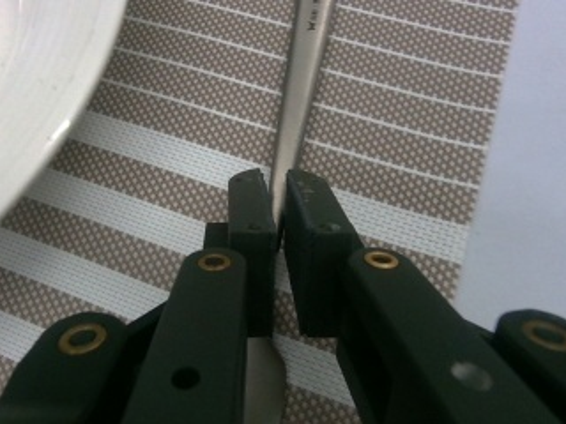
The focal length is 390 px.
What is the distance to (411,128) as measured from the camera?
0.406ft

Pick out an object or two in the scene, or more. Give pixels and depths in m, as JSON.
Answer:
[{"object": "metal fork", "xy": [298, 98], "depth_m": 0.113}, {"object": "striped mat", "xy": [405, 133], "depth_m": 0.123}]

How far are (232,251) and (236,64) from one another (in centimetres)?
7.8

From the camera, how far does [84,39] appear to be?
0.091m

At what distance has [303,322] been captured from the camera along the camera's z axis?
0.082 m

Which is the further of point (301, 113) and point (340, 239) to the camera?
point (301, 113)

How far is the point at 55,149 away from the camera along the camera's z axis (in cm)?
8.3

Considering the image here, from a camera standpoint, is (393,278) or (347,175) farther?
(347,175)

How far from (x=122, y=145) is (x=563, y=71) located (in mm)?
142

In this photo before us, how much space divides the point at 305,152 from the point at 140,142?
5.3 cm

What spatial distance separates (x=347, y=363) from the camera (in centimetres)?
7.7

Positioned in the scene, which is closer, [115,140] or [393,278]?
[393,278]

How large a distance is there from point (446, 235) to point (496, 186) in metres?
0.022

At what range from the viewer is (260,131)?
0.122 m

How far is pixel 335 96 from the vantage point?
126mm

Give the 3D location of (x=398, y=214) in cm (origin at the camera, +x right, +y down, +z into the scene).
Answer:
(3.4, 0.1, 11.6)

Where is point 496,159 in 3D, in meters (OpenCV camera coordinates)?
(0.064, -0.016, 0.122)

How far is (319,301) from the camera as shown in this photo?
0.260 ft
